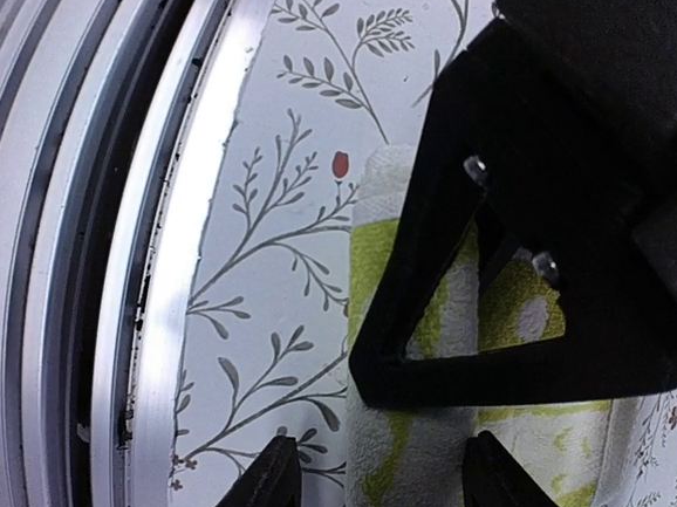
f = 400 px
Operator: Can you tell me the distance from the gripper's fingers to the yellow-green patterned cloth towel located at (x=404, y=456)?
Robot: 7 mm
